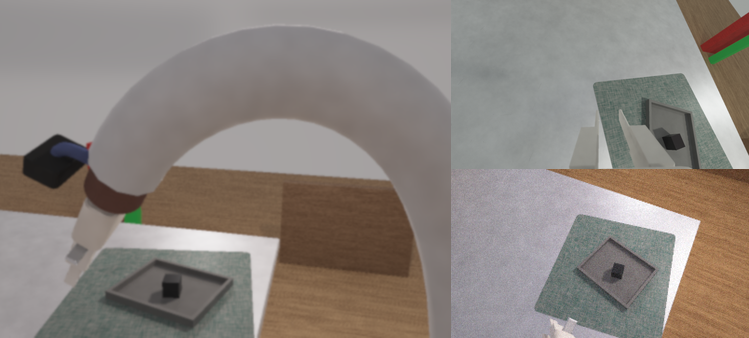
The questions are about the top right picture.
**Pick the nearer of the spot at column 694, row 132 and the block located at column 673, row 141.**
The block located at column 673, row 141.

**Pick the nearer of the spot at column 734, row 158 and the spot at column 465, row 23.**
The spot at column 465, row 23.

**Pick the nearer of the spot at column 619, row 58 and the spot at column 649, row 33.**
The spot at column 619, row 58.

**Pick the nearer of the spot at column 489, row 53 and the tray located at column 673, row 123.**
The spot at column 489, row 53.

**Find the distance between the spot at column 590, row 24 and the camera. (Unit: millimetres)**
470 millimetres.

